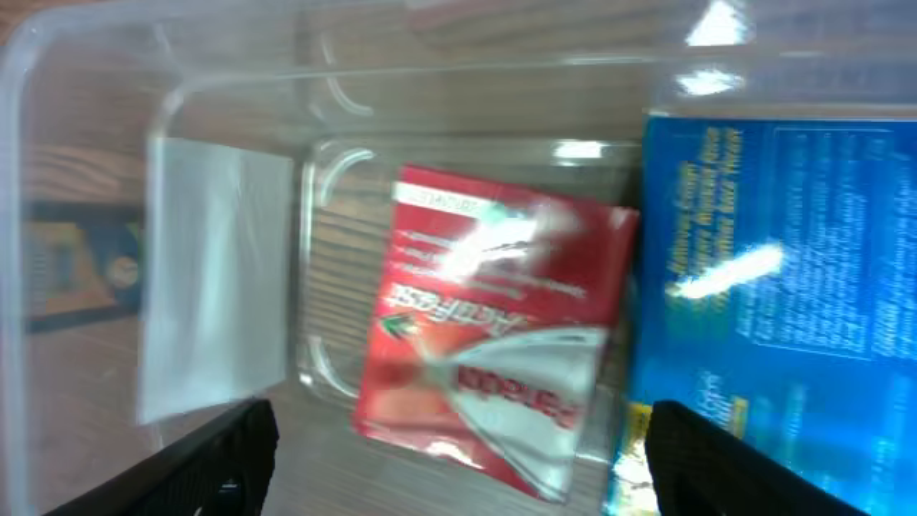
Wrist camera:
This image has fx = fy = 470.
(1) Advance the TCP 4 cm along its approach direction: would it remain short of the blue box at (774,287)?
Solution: No.
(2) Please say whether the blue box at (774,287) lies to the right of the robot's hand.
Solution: Yes.
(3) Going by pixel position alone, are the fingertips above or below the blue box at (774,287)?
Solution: Below.
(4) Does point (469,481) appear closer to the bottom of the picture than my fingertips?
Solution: Yes.
